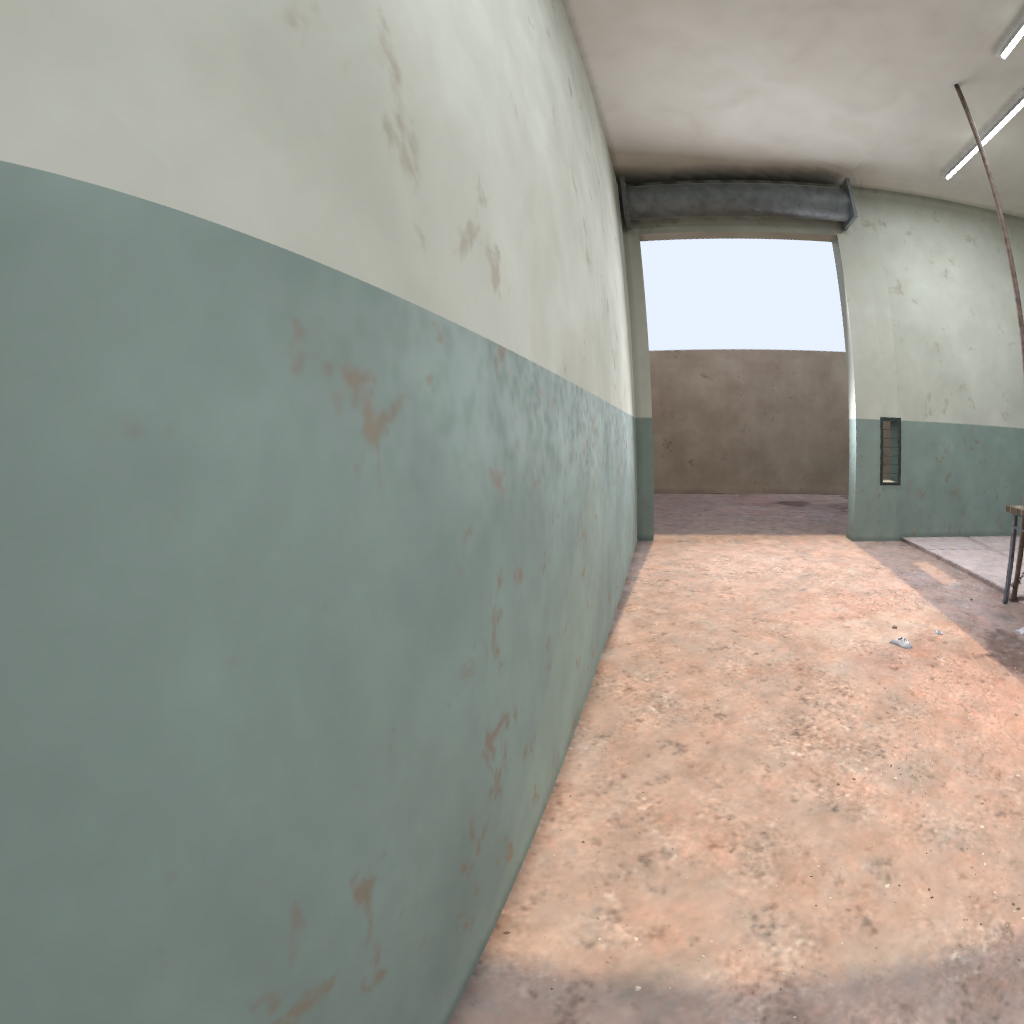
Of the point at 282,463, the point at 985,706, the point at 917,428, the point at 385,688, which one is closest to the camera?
the point at 282,463

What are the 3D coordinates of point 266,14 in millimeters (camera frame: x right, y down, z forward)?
(-166, -337, 192)

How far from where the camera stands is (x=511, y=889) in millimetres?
724

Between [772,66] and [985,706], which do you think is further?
[772,66]

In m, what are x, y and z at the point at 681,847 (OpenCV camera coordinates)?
(0.328, 0.649, 0.789)

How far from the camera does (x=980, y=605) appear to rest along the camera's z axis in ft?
5.39

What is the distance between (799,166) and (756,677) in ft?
11.33

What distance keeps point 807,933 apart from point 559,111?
6.526 ft

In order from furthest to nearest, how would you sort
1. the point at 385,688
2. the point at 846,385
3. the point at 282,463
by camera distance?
the point at 846,385, the point at 385,688, the point at 282,463

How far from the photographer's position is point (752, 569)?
267.9 cm

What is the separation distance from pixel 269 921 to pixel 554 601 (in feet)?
2.65

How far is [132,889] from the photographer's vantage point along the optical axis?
0.14 metres

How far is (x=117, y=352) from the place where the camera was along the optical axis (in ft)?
0.55

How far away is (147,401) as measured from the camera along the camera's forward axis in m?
0.19

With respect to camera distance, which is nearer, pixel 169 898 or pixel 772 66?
pixel 169 898

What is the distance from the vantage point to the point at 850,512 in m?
3.19

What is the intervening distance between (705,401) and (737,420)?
1.605 feet

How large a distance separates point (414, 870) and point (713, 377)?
6589 millimetres

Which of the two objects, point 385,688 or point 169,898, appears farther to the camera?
point 385,688

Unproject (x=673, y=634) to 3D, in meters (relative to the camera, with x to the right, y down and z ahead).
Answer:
(0.633, 0.480, 1.872)

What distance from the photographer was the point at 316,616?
31.2cm

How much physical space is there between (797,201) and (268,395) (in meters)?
3.82

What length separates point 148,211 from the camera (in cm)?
16.7
